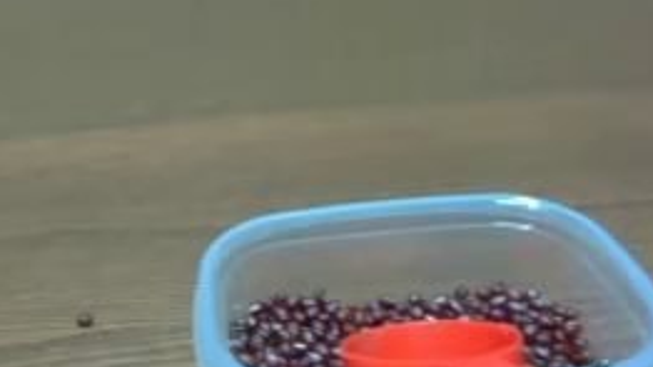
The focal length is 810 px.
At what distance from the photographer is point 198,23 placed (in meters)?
0.589

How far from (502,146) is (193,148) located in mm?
208

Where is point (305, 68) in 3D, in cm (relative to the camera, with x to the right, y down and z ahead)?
(-1.7, -8.6, 61.9)

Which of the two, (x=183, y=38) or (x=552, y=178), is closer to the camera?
(x=552, y=178)

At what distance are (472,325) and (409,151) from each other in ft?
0.804

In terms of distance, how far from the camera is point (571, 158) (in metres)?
0.552

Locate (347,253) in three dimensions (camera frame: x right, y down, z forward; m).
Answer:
(0.007, 0.030, 0.359)

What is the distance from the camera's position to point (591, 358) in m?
0.334

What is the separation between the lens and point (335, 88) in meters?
0.630

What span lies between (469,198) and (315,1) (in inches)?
10.99

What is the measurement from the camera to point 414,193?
518 millimetres

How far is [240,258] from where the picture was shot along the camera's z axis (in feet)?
1.111

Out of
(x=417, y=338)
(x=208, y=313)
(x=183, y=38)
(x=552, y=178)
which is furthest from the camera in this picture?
(x=183, y=38)

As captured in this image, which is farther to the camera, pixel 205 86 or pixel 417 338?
pixel 205 86

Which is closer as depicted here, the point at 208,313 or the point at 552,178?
the point at 208,313

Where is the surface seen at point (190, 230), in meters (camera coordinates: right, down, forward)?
(-0.081, 0.028, 0.482)

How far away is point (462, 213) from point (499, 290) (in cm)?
3.6

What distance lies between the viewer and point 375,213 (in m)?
0.358

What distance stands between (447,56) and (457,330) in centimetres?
33.2

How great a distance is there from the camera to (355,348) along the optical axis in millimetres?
327

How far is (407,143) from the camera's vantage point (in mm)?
576

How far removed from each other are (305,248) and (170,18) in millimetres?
294

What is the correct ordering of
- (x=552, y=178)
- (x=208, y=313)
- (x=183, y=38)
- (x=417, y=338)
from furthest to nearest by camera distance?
(x=183, y=38) → (x=552, y=178) → (x=417, y=338) → (x=208, y=313)
